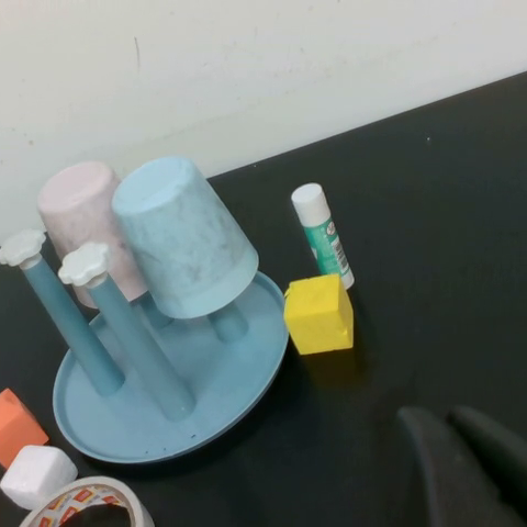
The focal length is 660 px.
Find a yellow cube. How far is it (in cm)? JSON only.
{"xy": [316, 307], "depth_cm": 35.9}
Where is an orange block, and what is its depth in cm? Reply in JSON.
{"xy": [4, 427], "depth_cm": 39.5}
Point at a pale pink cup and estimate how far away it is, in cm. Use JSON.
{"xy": [78, 216], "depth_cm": 36.5}
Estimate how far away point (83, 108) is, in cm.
53.6
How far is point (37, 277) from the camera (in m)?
0.36
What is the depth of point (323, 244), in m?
0.38
